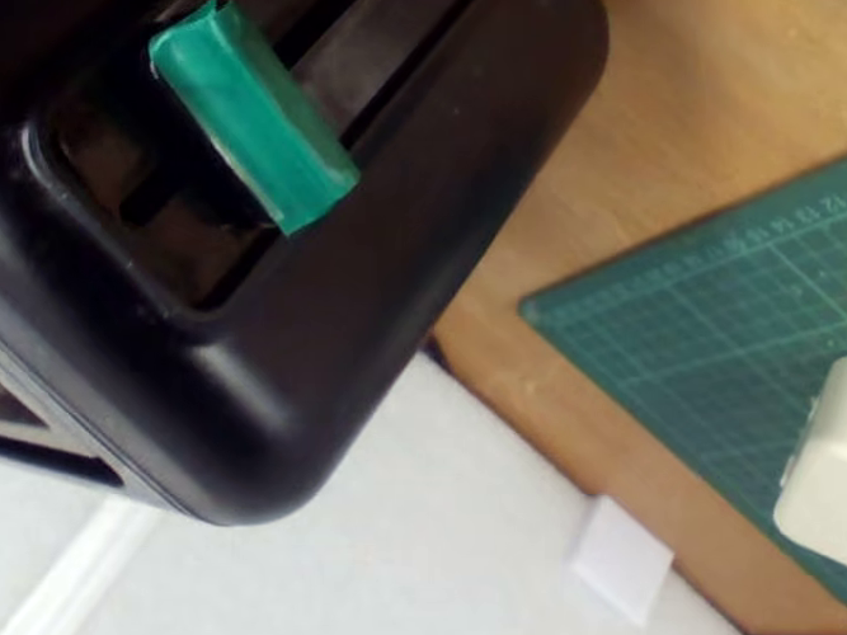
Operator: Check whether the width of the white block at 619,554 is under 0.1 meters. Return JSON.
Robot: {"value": true}
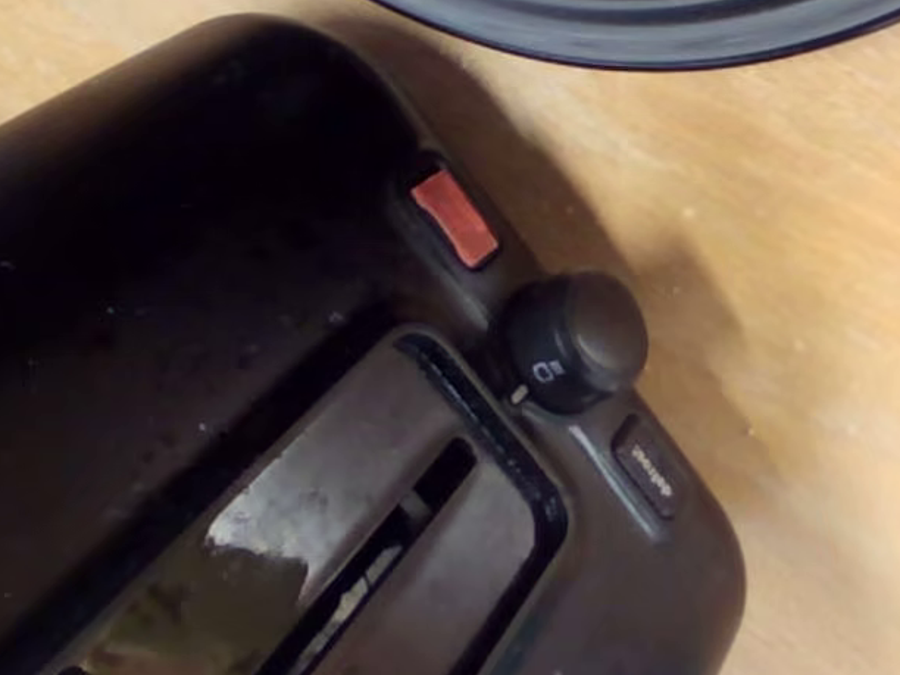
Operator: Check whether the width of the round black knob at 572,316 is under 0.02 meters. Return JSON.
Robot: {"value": false}
